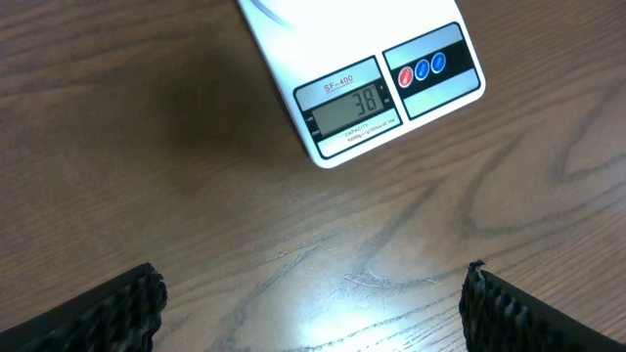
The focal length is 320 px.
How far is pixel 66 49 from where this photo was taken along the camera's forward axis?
22.8cm

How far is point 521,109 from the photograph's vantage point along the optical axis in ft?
0.88

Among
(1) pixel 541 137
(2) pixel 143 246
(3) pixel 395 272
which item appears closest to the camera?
(2) pixel 143 246

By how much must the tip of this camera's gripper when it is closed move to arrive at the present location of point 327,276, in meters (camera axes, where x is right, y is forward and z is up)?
(0.010, 0.144, -0.042)

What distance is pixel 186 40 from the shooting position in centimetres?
23.9

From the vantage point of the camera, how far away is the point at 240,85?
0.791ft

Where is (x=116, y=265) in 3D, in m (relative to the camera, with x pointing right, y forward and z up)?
(-0.141, 0.222, -0.063)

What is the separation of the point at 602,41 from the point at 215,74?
0.34 m

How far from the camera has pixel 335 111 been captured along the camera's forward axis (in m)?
0.23

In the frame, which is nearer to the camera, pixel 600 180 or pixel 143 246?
pixel 143 246

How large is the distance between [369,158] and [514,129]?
0.13 metres

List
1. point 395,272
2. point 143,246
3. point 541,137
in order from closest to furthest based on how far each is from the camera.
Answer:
point 143,246 < point 395,272 < point 541,137

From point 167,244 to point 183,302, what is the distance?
0.140 ft

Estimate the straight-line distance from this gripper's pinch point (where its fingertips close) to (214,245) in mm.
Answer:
155

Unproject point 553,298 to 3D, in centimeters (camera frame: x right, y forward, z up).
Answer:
(19.7, 26.1, -10.2)

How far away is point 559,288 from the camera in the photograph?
26.2cm

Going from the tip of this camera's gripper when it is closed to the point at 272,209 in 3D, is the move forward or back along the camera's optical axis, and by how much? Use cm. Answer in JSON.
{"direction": "forward", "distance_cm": 14.3}

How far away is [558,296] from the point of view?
26.1 cm

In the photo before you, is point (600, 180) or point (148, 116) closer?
point (148, 116)

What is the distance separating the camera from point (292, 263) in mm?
237

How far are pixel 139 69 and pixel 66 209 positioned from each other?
0.11m

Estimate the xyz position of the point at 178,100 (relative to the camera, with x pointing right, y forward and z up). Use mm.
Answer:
(-102, 235, 57)

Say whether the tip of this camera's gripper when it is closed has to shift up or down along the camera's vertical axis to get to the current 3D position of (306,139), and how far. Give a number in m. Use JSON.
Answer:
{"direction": "up", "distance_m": 0.060}

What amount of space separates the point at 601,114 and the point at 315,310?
298 millimetres

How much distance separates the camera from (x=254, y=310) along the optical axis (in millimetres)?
232

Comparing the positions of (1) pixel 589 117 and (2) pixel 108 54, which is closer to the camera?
(2) pixel 108 54

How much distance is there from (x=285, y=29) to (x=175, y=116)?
4.01 inches
